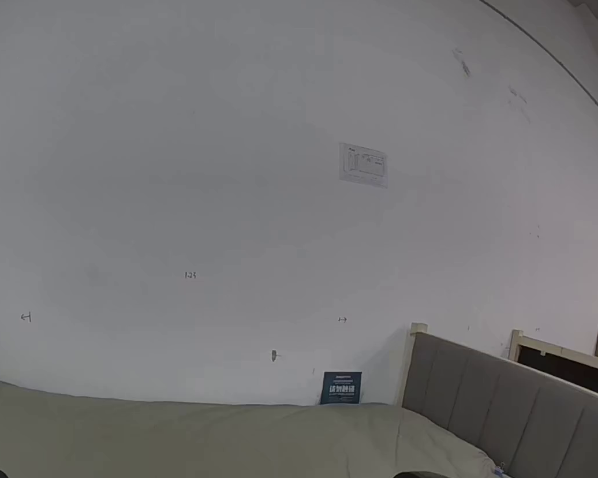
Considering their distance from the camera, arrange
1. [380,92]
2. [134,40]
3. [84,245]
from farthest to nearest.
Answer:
[380,92] → [134,40] → [84,245]

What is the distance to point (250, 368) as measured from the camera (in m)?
1.152

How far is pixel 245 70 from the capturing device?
4.156 feet

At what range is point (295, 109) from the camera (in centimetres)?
131.4

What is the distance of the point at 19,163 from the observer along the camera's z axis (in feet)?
3.110

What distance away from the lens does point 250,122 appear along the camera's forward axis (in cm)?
124.9

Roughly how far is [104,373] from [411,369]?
122.1 centimetres

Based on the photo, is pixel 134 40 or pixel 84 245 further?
pixel 134 40

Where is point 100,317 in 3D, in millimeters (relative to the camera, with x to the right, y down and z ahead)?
(-703, 264, 992)

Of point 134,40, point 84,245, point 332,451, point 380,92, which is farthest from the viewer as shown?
point 380,92

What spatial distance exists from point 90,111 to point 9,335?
3.112 feet

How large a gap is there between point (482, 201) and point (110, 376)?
6.255 feet

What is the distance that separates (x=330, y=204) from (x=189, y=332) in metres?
0.735

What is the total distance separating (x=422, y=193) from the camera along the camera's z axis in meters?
1.474

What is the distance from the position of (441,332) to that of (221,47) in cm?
157.0

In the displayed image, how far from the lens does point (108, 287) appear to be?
1.017 metres

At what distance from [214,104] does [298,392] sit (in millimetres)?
1176

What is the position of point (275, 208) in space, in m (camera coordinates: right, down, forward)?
(-0.085, -0.116, 1.244)

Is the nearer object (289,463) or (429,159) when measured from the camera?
(289,463)

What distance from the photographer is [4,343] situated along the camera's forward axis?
0.845 m

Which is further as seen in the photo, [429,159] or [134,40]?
[429,159]

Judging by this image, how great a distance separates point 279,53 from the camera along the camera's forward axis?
4.340ft

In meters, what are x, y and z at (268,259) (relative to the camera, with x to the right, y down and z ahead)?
(-0.113, 0.075, 1.215)
